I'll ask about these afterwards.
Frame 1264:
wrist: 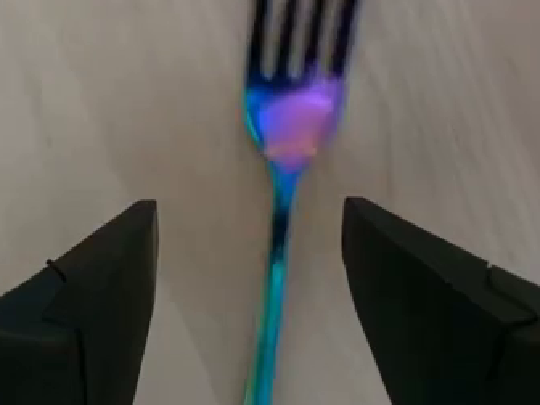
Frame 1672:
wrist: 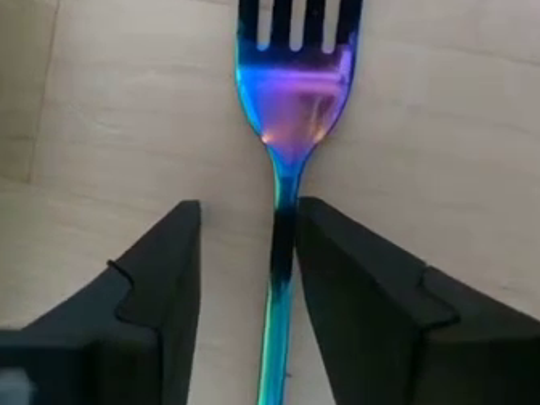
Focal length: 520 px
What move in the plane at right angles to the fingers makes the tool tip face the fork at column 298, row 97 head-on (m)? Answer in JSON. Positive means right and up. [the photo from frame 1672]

{"right_m": 0.009, "up_m": 0.026}

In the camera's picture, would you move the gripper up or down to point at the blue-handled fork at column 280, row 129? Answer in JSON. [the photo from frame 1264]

{"answer": "up"}

